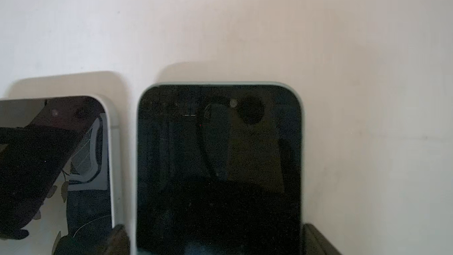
claw tip to the phone at column 218, row 239 distance: 0.1 inches
